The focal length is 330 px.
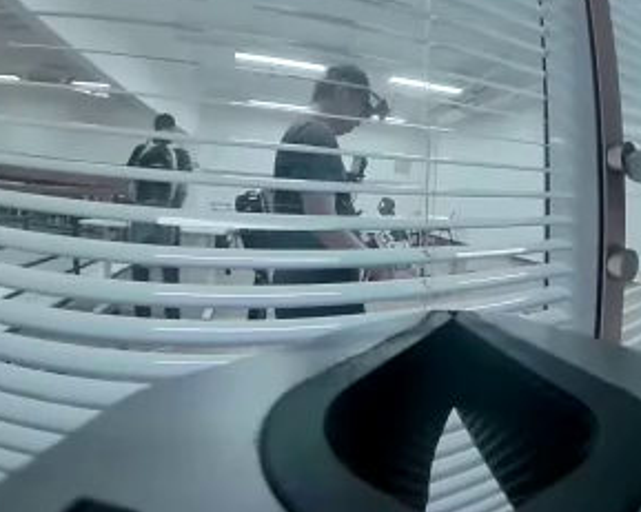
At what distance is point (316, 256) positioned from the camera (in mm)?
205

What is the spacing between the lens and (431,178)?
0.207 metres

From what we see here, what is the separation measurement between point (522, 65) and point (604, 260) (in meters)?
0.187

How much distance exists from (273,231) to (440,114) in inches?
5.17

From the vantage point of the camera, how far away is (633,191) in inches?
9.05

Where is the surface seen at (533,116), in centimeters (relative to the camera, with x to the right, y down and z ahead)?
(15.9, -10.3, 20.4)

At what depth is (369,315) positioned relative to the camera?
0.216 metres

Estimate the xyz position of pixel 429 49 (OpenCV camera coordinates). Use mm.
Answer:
(66, -137, 187)

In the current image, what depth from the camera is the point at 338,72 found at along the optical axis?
188 mm

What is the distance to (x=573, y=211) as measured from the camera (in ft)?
0.716

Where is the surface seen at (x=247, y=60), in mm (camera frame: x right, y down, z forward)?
(-49, -109, 182)

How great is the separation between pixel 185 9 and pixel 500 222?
0.250 metres

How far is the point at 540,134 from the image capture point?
0.207 m

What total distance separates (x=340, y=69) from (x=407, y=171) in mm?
78

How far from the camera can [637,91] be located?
0.691 ft

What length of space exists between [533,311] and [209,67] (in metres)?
0.281

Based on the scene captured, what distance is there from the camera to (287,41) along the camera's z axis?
18.0 centimetres

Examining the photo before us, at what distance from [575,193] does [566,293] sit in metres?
0.086
